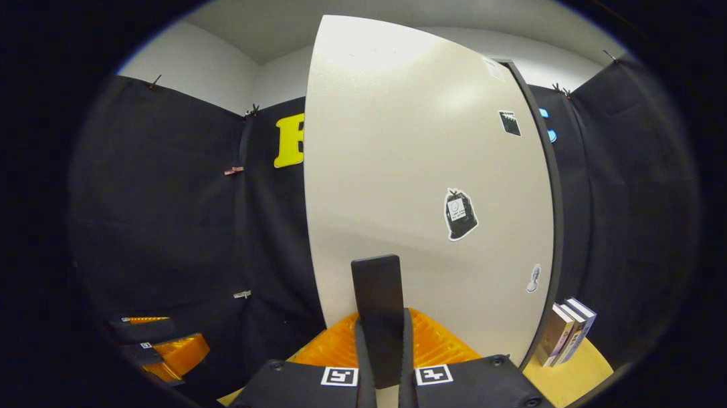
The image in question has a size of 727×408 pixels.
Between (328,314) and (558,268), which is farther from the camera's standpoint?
(558,268)

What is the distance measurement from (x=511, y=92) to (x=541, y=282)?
0.342 m

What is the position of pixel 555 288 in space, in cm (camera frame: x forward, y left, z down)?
(21.8, -31.3, 15.5)

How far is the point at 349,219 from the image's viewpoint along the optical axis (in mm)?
146

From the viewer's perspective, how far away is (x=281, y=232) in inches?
34.89

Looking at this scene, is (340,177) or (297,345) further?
(297,345)

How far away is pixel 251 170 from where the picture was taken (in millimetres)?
910

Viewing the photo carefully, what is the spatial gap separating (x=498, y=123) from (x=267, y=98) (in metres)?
1.134

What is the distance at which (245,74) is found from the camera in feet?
3.075

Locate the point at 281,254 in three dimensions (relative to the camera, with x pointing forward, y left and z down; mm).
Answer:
(878, 366, 251)

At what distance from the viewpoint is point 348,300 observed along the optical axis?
0.133 metres

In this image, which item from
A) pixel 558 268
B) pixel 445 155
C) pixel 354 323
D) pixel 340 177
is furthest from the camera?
pixel 558 268

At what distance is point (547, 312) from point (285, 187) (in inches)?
39.41

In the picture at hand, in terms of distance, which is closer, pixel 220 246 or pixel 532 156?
pixel 532 156

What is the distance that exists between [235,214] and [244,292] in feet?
1.421

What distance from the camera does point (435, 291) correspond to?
6.14 inches

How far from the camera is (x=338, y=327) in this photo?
0.115 metres

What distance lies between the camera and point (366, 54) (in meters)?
0.172

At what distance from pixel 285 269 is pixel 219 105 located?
1097 mm

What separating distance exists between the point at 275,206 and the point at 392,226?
85.1 cm

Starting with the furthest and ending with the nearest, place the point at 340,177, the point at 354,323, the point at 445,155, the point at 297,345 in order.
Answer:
the point at 297,345, the point at 445,155, the point at 340,177, the point at 354,323

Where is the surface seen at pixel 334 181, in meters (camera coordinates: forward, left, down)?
(0.147, 0.021, -0.017)

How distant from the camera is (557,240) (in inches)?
8.86
